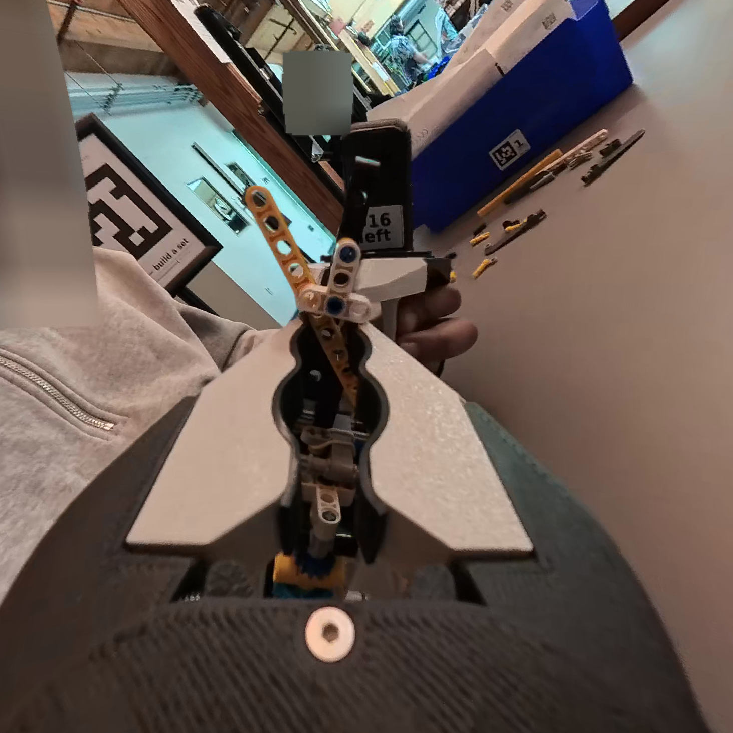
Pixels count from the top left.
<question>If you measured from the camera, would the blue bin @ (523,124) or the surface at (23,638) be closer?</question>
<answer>the surface at (23,638)</answer>
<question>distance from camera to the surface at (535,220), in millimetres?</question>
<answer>roughly 391 millimetres</answer>
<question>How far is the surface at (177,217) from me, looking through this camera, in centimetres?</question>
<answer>roughly 74.5 centimetres</answer>
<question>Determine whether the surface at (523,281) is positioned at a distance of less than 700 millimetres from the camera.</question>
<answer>yes</answer>
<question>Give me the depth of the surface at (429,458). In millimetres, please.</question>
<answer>roughly 81 millimetres</answer>
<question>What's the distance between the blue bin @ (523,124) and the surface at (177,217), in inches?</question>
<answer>roughly 23.9 inches</answer>
